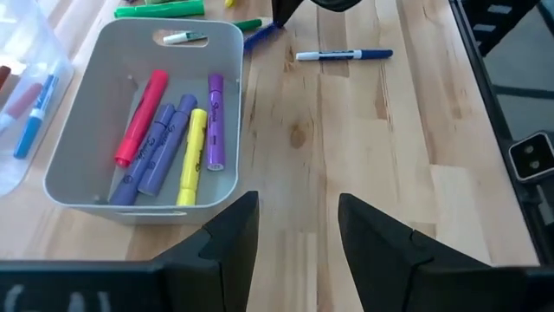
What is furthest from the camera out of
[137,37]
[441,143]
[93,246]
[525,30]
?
[525,30]

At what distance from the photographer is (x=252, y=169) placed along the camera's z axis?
0.307 meters

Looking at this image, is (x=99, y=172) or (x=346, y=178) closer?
(x=99, y=172)

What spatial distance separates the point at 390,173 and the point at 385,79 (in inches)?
5.62

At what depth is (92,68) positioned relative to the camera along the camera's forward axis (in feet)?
0.839

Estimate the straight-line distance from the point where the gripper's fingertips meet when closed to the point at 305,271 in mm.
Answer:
180

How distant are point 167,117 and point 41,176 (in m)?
0.139

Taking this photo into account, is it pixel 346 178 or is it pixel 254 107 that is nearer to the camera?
pixel 346 178

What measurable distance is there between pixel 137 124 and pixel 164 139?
0.034 metres

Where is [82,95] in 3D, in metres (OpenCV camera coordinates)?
(-0.172, -0.055, 0.243)

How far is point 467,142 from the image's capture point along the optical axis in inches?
13.58

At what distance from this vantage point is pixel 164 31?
12.35 inches

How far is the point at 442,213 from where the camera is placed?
302 millimetres

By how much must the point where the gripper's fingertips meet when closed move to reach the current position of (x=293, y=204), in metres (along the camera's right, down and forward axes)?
(0.006, 0.029, 0.184)

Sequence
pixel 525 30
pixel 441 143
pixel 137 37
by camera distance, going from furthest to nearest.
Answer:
pixel 525 30 > pixel 441 143 > pixel 137 37

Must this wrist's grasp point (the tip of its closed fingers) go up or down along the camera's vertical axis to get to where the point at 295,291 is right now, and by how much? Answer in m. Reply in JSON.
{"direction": "down", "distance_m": 0.103}

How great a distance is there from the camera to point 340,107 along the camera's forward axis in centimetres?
35.5

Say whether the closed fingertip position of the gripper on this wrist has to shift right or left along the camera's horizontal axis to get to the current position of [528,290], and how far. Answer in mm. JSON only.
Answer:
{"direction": "right", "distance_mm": 23}

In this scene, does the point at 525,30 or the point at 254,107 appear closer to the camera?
the point at 254,107

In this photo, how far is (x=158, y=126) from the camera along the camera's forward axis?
30.1 centimetres

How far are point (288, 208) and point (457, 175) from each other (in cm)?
20.3

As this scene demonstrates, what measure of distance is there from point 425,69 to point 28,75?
514 millimetres

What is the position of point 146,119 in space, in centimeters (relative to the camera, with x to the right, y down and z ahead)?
(-14.5, -4.4, 30.7)

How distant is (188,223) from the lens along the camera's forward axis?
0.883 ft

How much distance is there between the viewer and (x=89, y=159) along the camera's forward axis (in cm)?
25.1

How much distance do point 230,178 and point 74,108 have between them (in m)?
0.150

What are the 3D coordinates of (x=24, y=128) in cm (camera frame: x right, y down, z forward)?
(-26.6, -3.2, 29.0)
